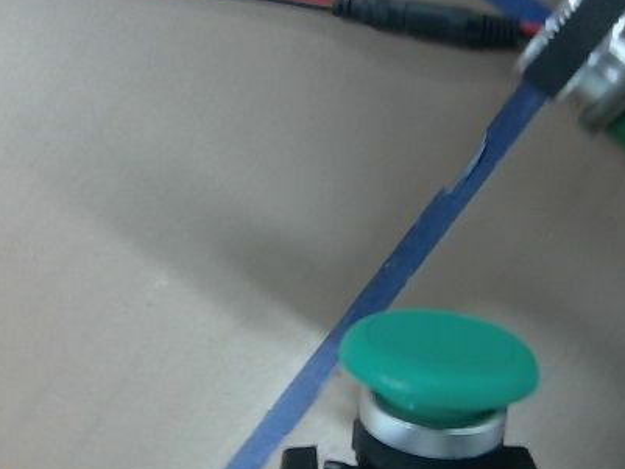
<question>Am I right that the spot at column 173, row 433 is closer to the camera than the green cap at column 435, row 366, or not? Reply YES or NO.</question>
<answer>NO</answer>
